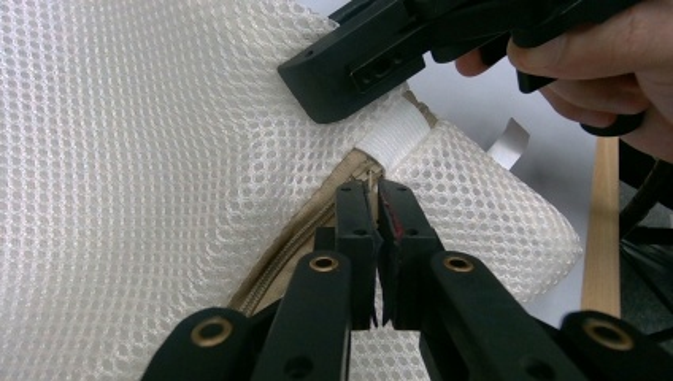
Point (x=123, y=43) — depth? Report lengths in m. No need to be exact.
0.15
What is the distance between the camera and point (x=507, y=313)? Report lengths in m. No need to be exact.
0.06
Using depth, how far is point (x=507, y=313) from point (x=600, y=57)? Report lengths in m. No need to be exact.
0.11
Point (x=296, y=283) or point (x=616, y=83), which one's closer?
point (x=296, y=283)
